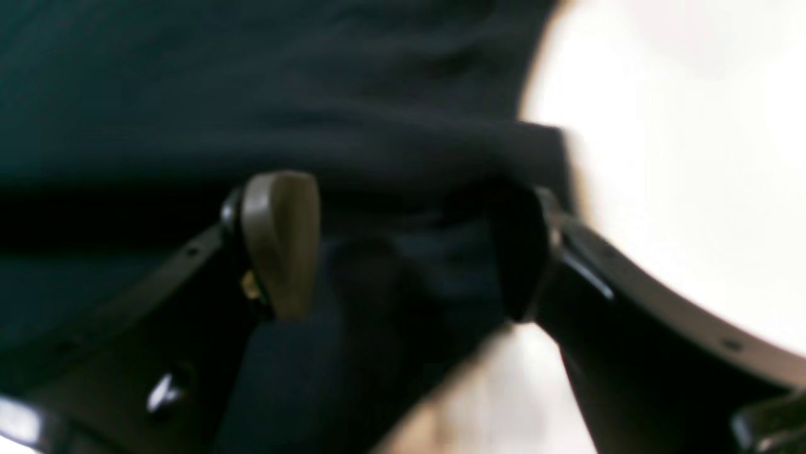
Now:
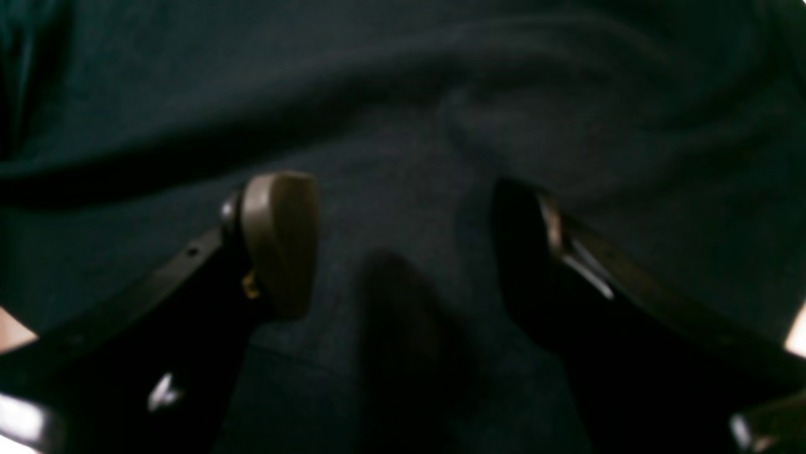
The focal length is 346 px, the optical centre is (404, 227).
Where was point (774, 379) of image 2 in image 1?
on the gripper
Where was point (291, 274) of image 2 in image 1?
on the gripper
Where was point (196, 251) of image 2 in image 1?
on the gripper
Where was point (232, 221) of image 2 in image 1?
on the gripper
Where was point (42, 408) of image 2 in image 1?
on the gripper
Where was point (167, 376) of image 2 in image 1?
on the gripper
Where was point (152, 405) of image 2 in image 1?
on the gripper
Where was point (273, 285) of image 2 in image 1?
on the gripper
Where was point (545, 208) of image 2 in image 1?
on the gripper
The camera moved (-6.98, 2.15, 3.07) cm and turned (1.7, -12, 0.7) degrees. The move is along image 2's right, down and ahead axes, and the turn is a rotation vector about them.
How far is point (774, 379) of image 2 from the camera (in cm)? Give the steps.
In image 1: it moves with the camera, so can't triangulate
Estimated depth: about 4.4 cm
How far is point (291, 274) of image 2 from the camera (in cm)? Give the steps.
In image 1: it moves with the camera, so can't triangulate
Estimated depth: about 8.4 cm
